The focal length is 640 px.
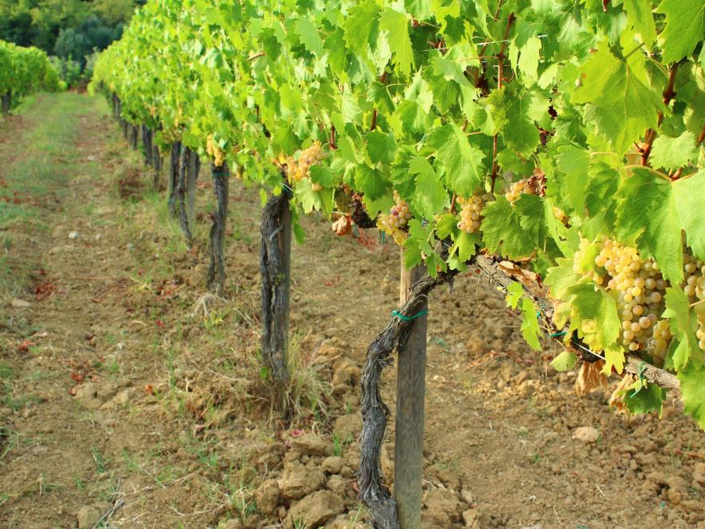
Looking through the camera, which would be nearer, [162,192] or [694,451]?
[694,451]

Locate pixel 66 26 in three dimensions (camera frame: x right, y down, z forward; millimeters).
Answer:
(-24436, -20307, 55060)

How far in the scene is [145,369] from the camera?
15.8ft

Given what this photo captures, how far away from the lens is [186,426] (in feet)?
13.2

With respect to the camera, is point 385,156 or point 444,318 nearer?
point 385,156

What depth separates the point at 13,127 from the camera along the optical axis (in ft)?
61.6

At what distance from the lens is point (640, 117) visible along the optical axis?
0.95 meters

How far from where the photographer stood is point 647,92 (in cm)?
94

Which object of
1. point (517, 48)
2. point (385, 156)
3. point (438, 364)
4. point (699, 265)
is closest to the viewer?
point (699, 265)

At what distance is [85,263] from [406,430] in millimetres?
5222

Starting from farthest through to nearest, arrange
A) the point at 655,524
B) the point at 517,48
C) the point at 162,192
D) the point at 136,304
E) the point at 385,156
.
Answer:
the point at 162,192 > the point at 136,304 > the point at 655,524 > the point at 385,156 > the point at 517,48

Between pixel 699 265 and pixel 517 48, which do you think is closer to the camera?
pixel 699 265

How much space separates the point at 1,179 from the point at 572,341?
35.3 ft

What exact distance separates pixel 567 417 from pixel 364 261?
3.15 m

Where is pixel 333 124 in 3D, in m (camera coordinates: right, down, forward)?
(-0.08, -0.58, 2.67)

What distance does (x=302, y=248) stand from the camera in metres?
7.27

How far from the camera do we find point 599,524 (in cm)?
322

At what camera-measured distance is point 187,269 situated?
6.45m

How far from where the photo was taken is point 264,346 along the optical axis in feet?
13.9

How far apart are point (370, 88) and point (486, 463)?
2.54 meters

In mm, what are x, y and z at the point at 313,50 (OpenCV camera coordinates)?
(-140, -763, 2287)

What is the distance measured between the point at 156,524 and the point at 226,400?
3.52ft

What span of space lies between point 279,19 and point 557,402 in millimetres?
2978
